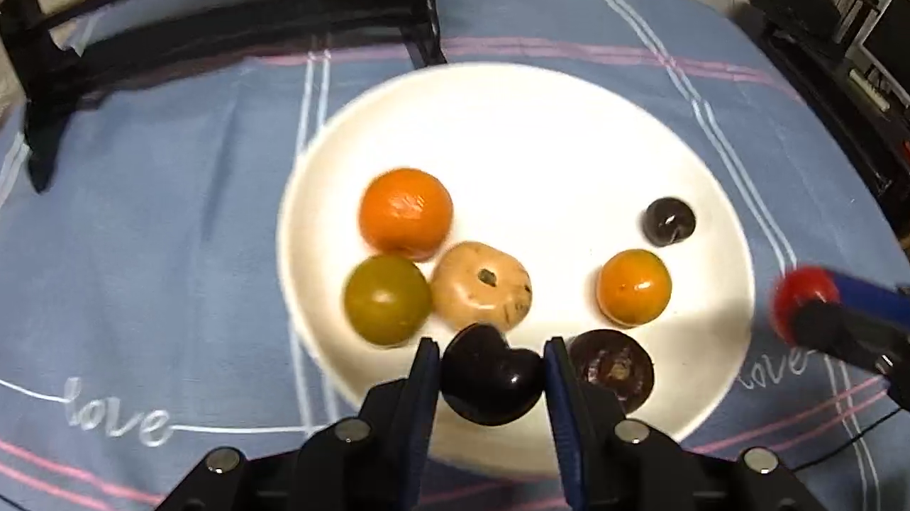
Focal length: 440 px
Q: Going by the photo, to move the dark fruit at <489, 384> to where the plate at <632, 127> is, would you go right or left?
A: Right.
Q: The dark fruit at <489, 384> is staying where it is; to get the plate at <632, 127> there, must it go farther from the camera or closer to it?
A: Closer.
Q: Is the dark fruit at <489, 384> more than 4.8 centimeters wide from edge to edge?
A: Nope.
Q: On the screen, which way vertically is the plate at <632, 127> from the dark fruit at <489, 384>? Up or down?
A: Up.
